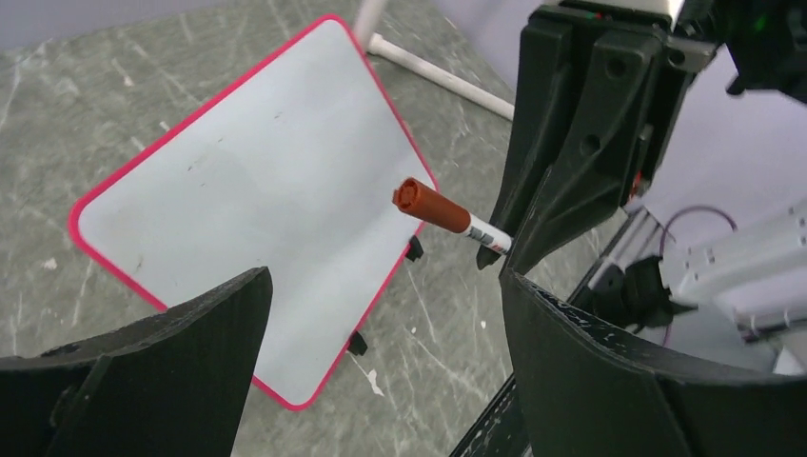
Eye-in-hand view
[INFO] the marker at (419,202) distance from fingertips (cm): 3.1
